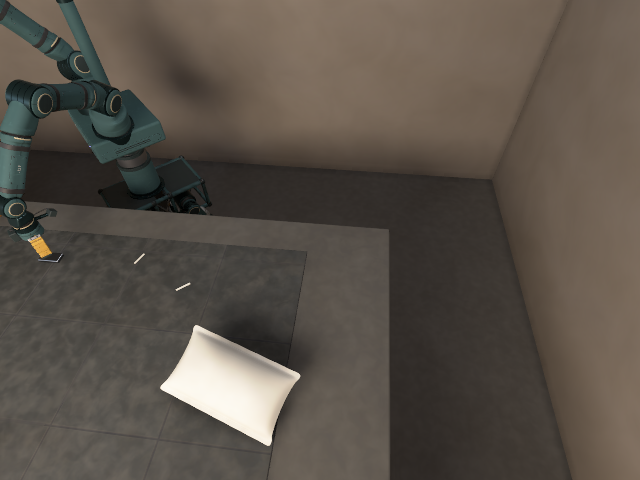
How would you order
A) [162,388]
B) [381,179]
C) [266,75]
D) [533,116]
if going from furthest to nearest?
[381,179] > [266,75] > [533,116] > [162,388]

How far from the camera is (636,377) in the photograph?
1.296 meters

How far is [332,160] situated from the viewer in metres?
2.876

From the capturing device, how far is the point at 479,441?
1.696 m

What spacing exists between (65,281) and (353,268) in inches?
39.34

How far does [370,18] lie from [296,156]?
107.4 cm

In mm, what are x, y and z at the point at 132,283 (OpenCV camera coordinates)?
(-644, 149, 1317)

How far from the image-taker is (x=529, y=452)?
1.666 m

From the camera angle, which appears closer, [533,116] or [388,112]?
[533,116]

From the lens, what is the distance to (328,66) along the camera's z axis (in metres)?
2.344

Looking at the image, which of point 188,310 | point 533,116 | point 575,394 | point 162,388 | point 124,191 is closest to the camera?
point 162,388

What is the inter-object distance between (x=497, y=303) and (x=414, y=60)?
1.483 metres

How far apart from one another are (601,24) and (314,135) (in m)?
1.661

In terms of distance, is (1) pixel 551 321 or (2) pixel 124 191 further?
(2) pixel 124 191

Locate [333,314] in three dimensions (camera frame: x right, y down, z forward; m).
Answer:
(0.044, 0.240, 1.237)

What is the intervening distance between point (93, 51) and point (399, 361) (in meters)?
1.937

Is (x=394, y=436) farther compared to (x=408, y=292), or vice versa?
(x=408, y=292)

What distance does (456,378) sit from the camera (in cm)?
188.0

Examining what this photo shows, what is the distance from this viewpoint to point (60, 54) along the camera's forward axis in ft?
5.276

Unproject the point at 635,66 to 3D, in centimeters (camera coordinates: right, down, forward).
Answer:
(116.9, -64.3, 142.2)

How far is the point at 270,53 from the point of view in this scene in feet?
7.627

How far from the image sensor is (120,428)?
1.015m

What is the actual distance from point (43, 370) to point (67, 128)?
97.20 inches
